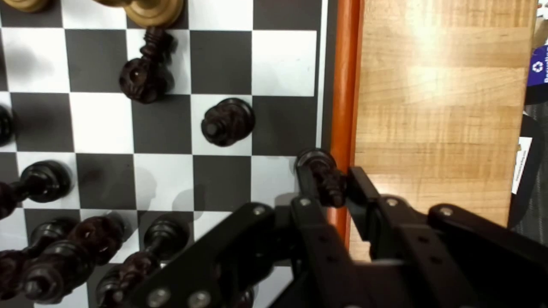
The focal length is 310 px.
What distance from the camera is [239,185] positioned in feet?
0.694

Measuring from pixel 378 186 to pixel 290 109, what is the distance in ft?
0.285

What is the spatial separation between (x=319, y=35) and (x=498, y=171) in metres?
0.162

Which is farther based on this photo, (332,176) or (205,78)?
(205,78)

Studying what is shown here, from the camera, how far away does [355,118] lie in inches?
8.20

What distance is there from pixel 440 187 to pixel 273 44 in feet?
0.507

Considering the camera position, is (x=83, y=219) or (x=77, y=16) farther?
(x=83, y=219)

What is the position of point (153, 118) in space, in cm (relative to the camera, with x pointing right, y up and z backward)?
(-7.9, 2.4, -20.6)

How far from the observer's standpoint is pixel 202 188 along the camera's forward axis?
21.3cm

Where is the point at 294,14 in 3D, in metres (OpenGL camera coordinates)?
(0.012, 0.086, -0.192)

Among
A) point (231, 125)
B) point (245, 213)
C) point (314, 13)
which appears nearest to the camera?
point (245, 213)

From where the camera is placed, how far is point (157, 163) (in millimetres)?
211

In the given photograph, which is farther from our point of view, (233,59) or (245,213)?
(233,59)

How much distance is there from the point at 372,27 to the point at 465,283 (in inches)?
7.03

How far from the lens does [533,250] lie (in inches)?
3.86

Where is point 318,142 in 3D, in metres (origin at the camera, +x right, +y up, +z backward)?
(0.029, 0.008, -0.205)

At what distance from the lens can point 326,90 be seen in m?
0.199

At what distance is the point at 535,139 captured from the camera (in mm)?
689

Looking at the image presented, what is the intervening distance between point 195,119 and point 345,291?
0.159 meters

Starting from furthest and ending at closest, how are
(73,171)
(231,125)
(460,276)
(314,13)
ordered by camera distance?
(73,171) > (314,13) > (231,125) > (460,276)

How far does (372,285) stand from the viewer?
85 millimetres

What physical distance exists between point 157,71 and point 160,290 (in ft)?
0.454

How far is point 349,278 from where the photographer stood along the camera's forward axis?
78mm
